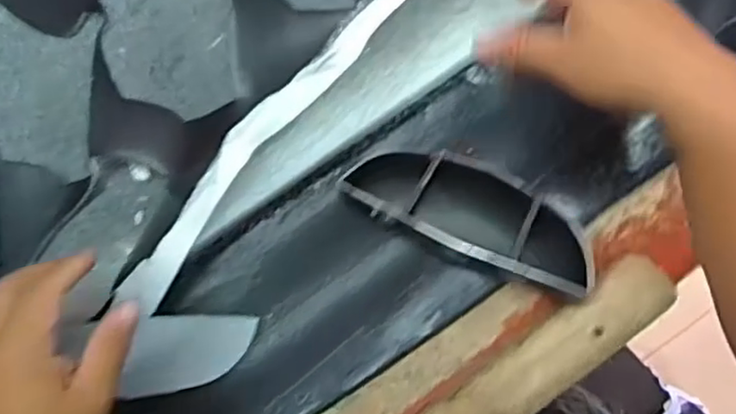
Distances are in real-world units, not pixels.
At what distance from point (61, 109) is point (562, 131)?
35.8cm

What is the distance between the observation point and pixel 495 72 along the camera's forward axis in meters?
0.503

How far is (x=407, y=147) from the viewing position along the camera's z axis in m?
0.492

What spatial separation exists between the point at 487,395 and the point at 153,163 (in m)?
0.271

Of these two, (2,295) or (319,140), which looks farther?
(319,140)

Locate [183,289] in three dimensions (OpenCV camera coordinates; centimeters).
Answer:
(-13.2, 5.9, 47.5)

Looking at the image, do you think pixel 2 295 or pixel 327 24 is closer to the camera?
pixel 2 295

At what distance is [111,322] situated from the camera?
14.92 inches

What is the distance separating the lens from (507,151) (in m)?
0.497

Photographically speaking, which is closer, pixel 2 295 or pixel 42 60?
pixel 2 295

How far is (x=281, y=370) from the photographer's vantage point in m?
0.473

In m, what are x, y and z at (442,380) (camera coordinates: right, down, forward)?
(0.052, 0.120, 0.459)

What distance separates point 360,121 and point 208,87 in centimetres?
10.9

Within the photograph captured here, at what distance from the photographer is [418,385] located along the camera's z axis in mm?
470

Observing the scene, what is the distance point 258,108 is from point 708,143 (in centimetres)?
27.4

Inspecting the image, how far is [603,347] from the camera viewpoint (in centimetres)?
43.5

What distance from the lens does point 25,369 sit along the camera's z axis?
34.8cm

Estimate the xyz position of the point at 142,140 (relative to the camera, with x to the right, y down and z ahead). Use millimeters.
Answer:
(-154, -46, 453)

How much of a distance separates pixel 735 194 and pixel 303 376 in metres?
0.297

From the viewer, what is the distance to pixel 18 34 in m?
0.469

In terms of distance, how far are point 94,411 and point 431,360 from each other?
223 millimetres
